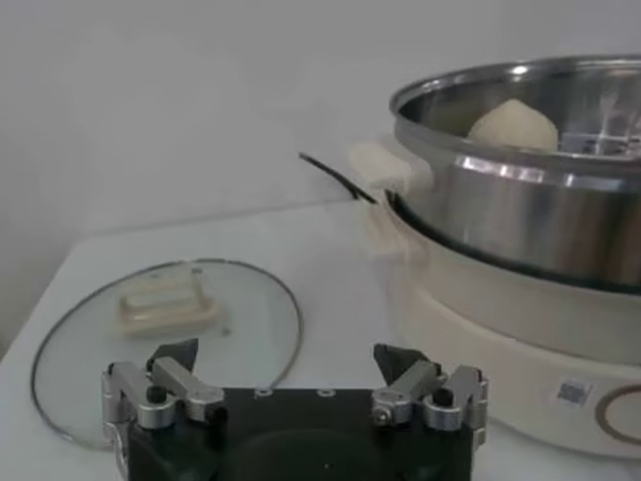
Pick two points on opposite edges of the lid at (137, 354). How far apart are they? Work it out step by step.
Real size ~ 27.0 cm
Endpoints: (32, 394), (292, 296)
Apparent size = sqrt((292 - 32)**2 + (394 - 296)**2) = 278 px
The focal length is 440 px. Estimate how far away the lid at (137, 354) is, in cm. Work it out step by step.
Depth = focal length * real size / apparent size = 440 * 27.0 / 278 = 42.7 cm
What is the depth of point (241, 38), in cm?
55.1
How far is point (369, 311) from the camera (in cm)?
44.5
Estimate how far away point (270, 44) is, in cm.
55.6
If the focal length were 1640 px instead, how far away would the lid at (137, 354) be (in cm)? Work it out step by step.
Depth = focal length * real size / apparent size = 1640 * 27.0 / 278 = 159.3 cm
